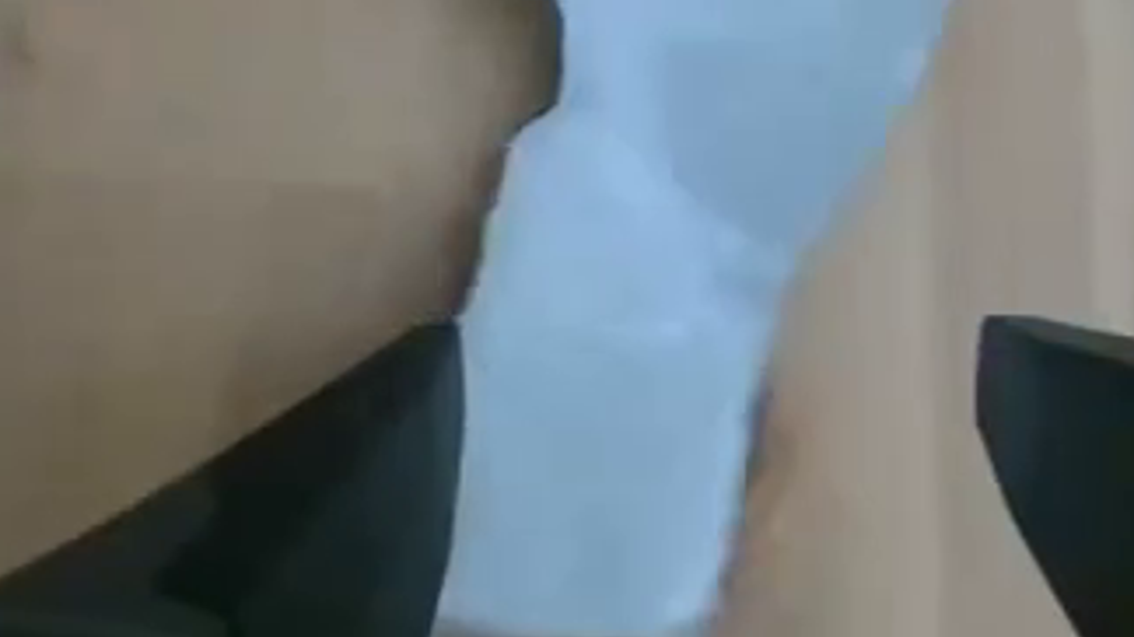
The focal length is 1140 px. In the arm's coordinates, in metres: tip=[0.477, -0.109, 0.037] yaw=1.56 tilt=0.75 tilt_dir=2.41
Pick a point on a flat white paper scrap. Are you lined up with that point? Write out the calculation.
Flat white paper scrap: pixel (677, 320)
Spot straight below the gripper: (547, 362)
Error right in the image ≈ 0.019 m
Error up in the image ≈ 0.005 m
Image right, in the arm's axes = (cos(yaw), sin(yaw)) = (cos(1.56), sin(1.56)) = (0.011, 1.000)
Image up, in the arm's axes = (-sin(yaw), cos(yaw)) = (-1.000, 0.011)
Move = error right · image right + error up · image up = 0.019 · (0.011, 1.000) + 0.005 · (-1.000, 0.011) = (-0.005, 0.019) m
Goal = tip + move = (0.477, -0.109) + (-0.005, 0.019) = (0.472, -0.090) m
Length of the move = √((-0.005)² + 0.019²) = 0.01965 m
Lined up (within 0.02 m)? 0.01965 < 0.02, so yes
